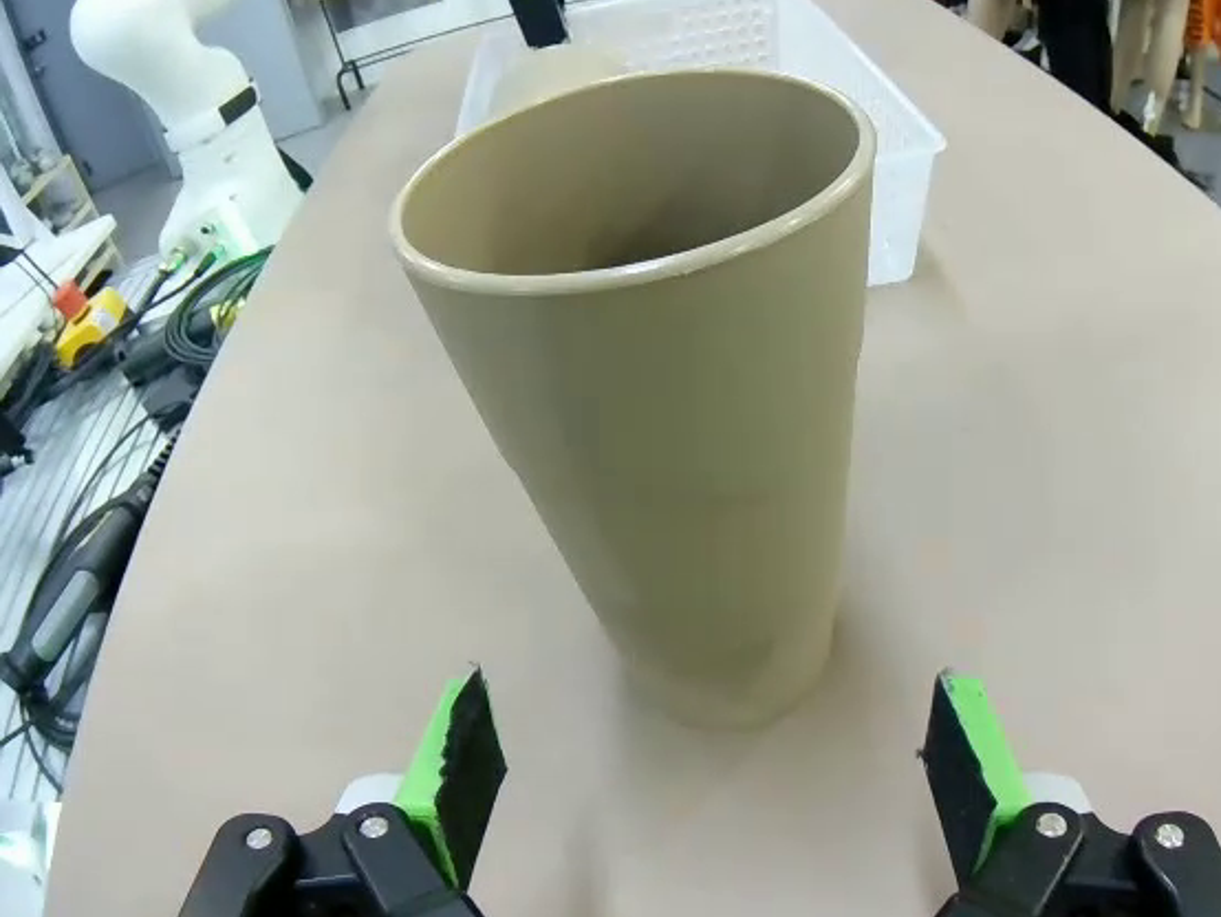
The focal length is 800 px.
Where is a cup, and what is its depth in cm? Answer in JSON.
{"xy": [664, 391], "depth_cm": 12.2}
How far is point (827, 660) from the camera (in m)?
0.235
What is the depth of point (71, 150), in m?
3.508
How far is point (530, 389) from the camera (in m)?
0.125
